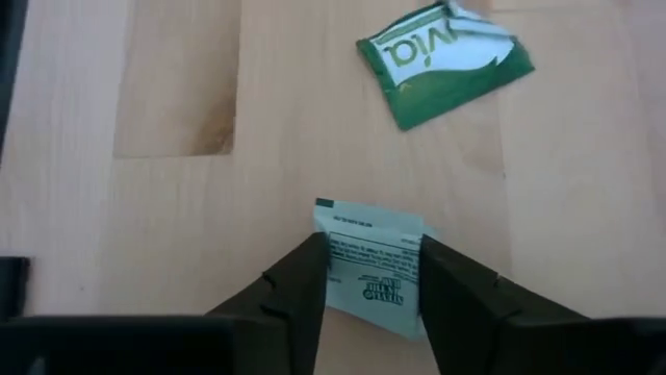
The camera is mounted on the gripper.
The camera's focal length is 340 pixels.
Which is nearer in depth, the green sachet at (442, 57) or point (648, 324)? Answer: point (648, 324)
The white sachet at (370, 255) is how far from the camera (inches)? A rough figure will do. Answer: 4in
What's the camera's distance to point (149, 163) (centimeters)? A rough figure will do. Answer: 10cm
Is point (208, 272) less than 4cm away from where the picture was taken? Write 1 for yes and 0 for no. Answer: 0
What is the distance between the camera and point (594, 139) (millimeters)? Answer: 99mm
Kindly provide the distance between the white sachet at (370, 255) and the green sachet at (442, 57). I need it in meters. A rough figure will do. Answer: 0.06m
